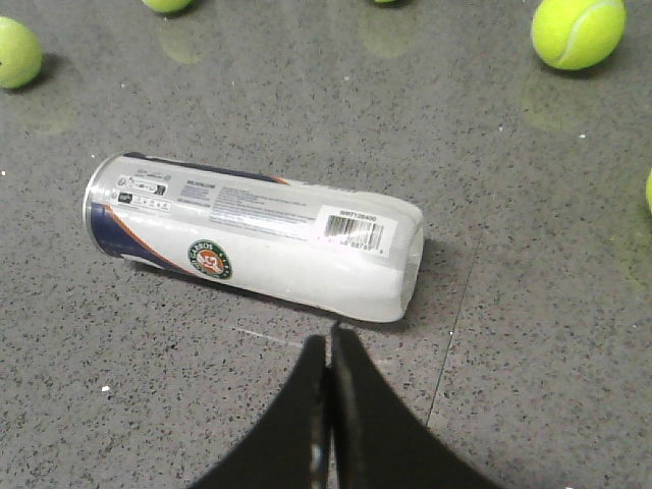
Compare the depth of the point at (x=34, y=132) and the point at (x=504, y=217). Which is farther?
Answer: The more distant is the point at (x=34, y=132).
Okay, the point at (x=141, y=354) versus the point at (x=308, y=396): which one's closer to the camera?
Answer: The point at (x=308, y=396) is closer.
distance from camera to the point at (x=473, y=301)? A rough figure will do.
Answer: 31 centimetres from the camera.
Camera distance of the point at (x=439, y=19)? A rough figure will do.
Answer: Roughly 50 centimetres from the viewpoint.
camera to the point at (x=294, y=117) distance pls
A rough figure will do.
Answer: It's about 44 centimetres away.
